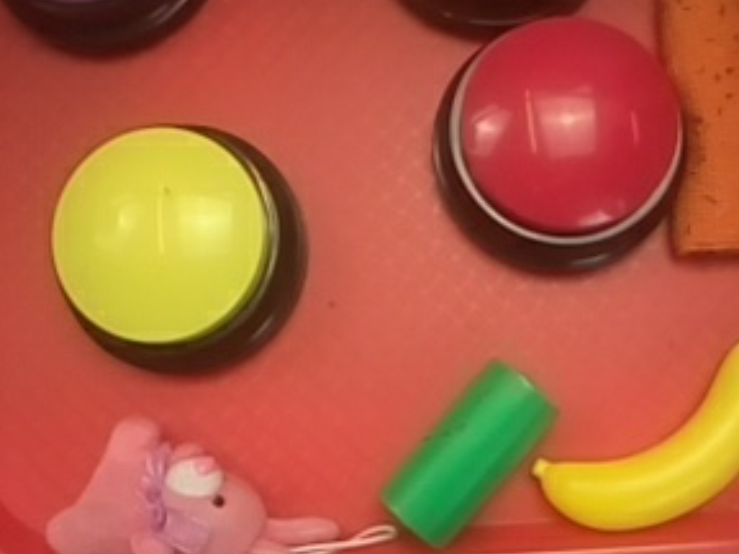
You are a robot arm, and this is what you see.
Report the depth value at the pink plush bunny @ (178, 511). Answer: Approx. 26.5 cm
How long is the cylinder @ (465, 452) in actual size? Answer: Approx. 6.1 cm
I want to know how far the banana @ (663, 452) is from the camera. Answer: Approx. 28.3 cm
How wide is the cylinder @ (465, 452) from the gripper's point of view? Answer: Approx. 2.7 cm
Before the grasp: does the red button @ (568, 132) fit within a 10 cm grip aperture? Answer yes or no. Answer: Yes
Does the yellow button @ (168, 239) measure wider than 10 cm across? Answer yes or no. Answer: No
